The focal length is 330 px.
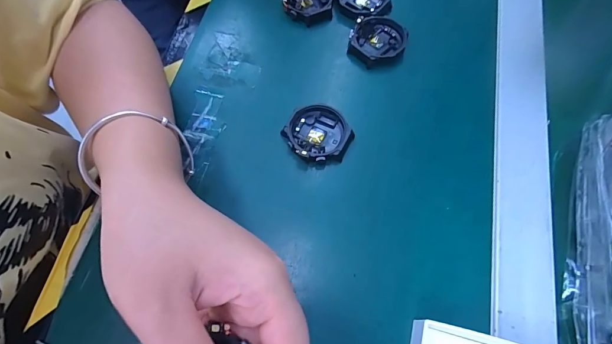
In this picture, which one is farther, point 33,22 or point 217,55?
point 217,55

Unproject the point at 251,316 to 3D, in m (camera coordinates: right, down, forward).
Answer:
(-0.024, 0.063, 0.141)

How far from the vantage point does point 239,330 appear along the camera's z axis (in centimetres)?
15.1

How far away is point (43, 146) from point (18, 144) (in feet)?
0.06

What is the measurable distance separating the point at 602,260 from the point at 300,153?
214mm

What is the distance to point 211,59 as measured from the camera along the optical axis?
1.020 ft

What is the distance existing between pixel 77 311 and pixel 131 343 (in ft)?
0.15

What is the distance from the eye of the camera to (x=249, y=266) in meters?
0.14

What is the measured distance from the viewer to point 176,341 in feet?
0.41

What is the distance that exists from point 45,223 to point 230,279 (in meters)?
0.17

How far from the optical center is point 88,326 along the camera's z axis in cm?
21.5

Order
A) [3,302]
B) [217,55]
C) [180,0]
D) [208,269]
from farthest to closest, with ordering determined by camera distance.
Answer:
[180,0] → [217,55] → [3,302] → [208,269]

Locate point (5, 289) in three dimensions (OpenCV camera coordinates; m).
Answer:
(-0.194, 0.076, 0.202)

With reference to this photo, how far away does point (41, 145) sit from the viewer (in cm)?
21.6

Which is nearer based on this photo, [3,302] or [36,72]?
[3,302]

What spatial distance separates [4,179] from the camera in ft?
0.62

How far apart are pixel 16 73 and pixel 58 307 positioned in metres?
0.16

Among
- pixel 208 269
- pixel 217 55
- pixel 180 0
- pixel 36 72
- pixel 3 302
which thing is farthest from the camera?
pixel 180 0

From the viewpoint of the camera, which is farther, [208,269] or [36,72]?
[36,72]

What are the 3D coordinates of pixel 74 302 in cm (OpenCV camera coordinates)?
(-16.2, 9.1, 22.0)

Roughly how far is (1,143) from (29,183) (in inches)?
1.17

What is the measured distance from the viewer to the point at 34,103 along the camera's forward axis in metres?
0.24

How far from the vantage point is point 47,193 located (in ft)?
0.72
